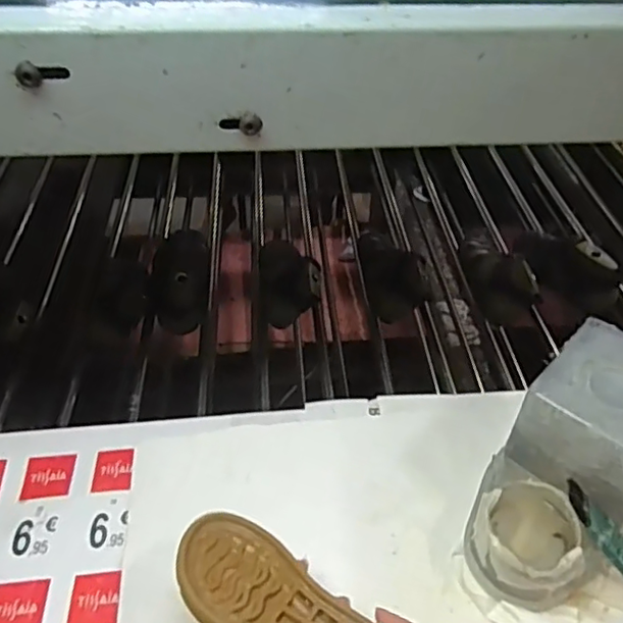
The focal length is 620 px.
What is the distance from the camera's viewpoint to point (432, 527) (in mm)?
491

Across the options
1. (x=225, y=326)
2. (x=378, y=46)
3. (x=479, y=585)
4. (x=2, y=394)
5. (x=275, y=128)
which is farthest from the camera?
(x=225, y=326)

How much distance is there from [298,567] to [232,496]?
4.37 inches

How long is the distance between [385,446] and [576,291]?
357 mm

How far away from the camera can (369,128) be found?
39.3 cm

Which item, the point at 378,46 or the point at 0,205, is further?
the point at 0,205

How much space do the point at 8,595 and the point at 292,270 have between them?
0.410 m

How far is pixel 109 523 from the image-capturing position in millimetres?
496

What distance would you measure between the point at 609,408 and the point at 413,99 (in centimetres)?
25.6

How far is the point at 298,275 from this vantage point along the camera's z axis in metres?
0.717

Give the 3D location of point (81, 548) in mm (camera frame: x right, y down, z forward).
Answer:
(-175, 180, 483)

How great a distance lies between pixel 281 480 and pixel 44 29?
1.199 ft

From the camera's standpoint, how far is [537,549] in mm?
455

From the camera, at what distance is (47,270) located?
0.809 metres

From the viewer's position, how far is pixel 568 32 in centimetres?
36.9

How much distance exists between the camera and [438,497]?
1.674 feet

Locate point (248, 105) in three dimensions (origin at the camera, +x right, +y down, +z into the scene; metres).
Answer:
(-0.040, -0.130, 0.387)

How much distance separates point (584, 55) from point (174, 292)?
467 millimetres

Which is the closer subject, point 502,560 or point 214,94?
point 214,94

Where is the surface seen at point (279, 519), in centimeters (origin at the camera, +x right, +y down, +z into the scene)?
(-2.4, 16.2, 48.8)

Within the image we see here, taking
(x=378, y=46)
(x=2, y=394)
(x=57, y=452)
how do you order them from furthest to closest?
(x=2, y=394) → (x=57, y=452) → (x=378, y=46)

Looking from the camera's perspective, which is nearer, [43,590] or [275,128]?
[275,128]

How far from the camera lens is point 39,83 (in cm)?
36.5
